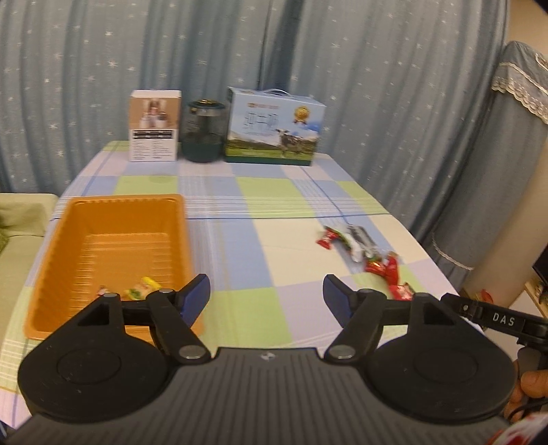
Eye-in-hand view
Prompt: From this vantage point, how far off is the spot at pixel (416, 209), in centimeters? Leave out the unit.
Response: 126

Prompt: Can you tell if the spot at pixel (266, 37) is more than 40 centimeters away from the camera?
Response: yes

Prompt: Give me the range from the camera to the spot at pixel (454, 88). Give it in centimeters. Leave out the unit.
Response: 90

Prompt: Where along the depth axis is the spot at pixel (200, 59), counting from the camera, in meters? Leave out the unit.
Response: 0.76

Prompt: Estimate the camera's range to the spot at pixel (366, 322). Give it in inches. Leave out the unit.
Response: 3

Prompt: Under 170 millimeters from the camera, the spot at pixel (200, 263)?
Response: no

